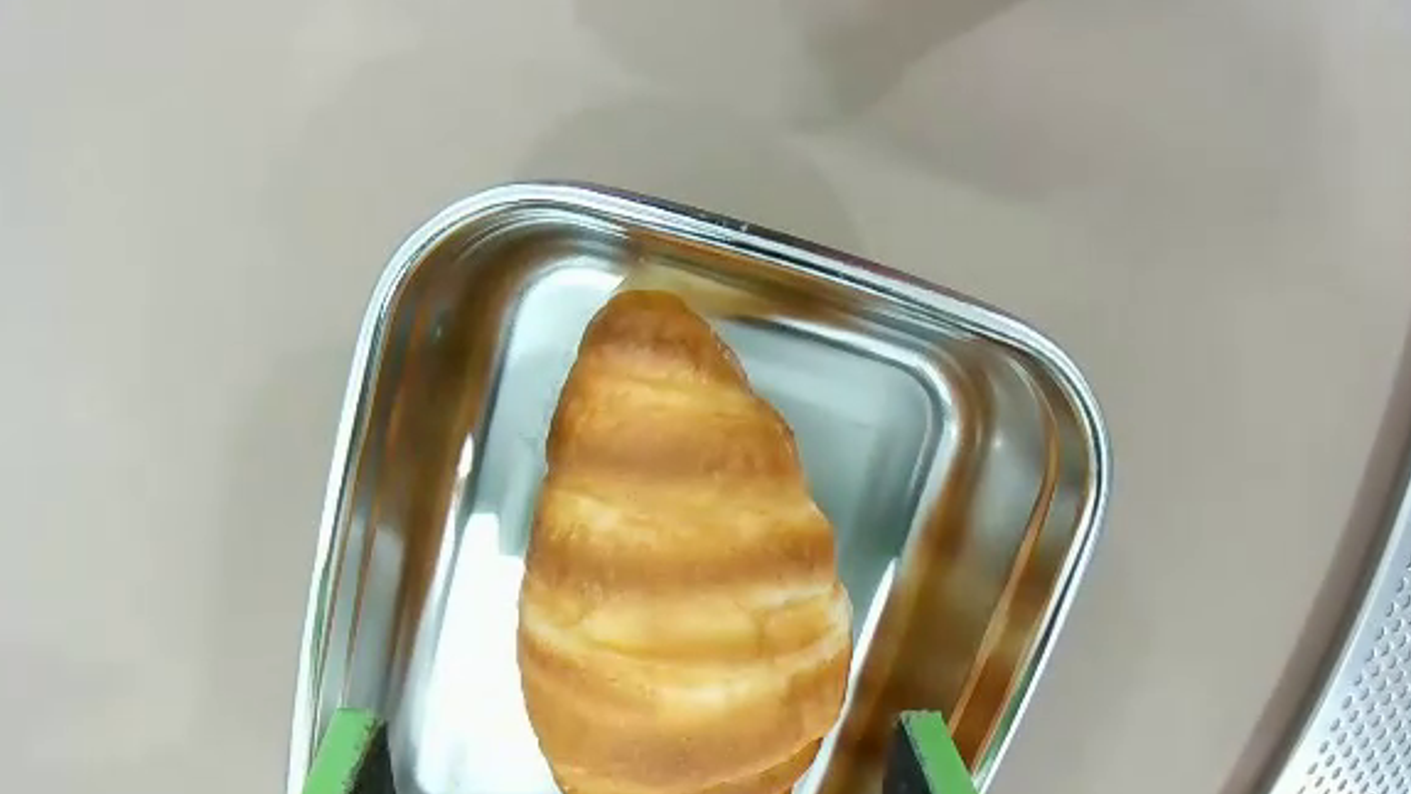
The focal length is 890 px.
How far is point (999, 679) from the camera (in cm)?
15.2
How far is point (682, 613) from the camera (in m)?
0.158
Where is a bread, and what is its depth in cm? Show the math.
Pixel: (682, 596)
Edges: (522, 610), (849, 610)
Apparent size = 849 - 522 = 327 px
Actual size ≈ 6.4 cm
Distance from the camera = focal length × actual size / apparent size = 890 × 6.4 / 327 = 17.4 cm
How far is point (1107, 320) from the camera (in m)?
0.183
